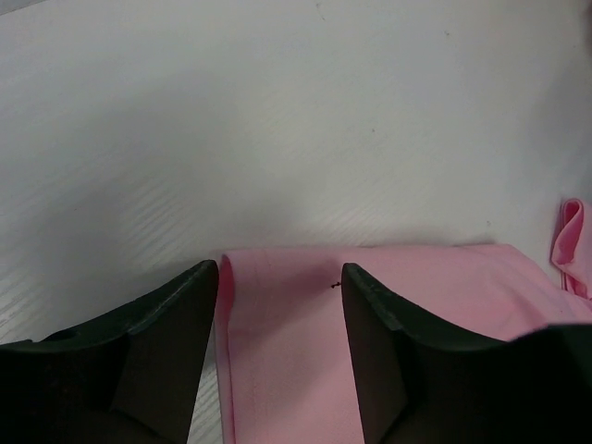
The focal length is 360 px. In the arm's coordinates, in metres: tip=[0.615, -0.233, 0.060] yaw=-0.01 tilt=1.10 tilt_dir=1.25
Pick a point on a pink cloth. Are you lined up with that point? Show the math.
Pink cloth: at (284, 365)
Going straight down, the gripper lands at: (277, 268)
Error right in the picture ≈ 0.007 m
Error up in the picture ≈ -0.041 m
Picture right, in the arm's axes = (cos(yaw), sin(yaw)) = (cos(-0.01), sin(-0.01)) = (1.000, -0.010)
Picture up, in the arm's axes = (-sin(yaw), cos(yaw)) = (0.010, 1.000)
Move = error right * picture right + error up * picture up = 0.007 * (1.000, -0.010) + (-0.041) * (0.010, 1.000) = (0.007, -0.041) m
New position = tip + move = (0.615, -0.233) + (0.007, -0.041) = (0.622, -0.274) m
Length of the move = sqrt(0.007^2 + (-0.041)^2) = 0.042 m
Lined up (within 0.02 m)? 0.042 >= 0.02, so no
